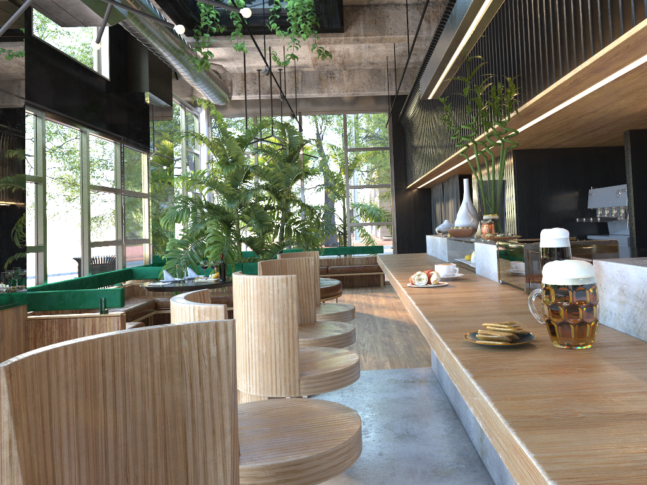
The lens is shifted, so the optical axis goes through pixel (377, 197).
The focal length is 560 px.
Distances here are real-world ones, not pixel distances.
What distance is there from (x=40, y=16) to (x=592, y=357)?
6.52 meters

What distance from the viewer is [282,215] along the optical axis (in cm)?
855

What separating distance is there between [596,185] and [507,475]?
4223 millimetres

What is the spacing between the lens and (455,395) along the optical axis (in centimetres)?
340

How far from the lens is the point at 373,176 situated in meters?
12.2

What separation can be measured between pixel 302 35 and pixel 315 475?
582cm

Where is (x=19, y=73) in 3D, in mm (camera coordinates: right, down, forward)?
(-3036, -1053, 4758)

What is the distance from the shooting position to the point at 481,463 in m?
2.68

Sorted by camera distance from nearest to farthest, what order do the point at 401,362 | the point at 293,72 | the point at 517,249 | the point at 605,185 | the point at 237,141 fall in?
the point at 517,249 < the point at 401,362 < the point at 605,185 < the point at 237,141 < the point at 293,72

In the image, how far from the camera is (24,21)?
486 cm

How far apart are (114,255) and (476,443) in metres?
6.20

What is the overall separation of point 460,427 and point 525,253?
169 cm

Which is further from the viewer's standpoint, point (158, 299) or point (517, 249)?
point (158, 299)

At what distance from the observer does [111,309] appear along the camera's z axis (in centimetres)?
625

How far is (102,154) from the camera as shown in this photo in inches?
286

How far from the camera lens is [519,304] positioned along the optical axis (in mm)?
1680

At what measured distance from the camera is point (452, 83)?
6348mm

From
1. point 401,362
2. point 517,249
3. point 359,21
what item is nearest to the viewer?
point 517,249

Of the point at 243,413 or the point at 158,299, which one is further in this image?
the point at 158,299

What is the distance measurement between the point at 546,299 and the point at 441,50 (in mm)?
2595

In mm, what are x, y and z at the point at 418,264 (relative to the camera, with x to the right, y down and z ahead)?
(256, 410, 3450)

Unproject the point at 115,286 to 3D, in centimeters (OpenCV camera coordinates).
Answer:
(-338, 115, 726)

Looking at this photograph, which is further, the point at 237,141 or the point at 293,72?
the point at 293,72
